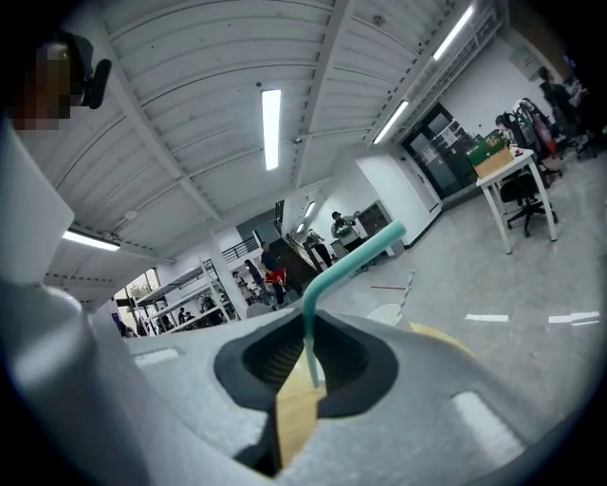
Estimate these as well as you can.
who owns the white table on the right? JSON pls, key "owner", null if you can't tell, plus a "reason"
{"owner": null, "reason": "can't tell who owns the table from the photo"}
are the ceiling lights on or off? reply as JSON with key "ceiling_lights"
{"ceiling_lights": "on"}
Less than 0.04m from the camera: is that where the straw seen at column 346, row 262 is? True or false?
False.
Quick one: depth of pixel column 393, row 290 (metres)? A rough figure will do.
1.9
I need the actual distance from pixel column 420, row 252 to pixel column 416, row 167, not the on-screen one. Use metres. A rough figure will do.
3.4
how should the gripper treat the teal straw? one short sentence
Grip it lightly so the tube doesn't get crushed.
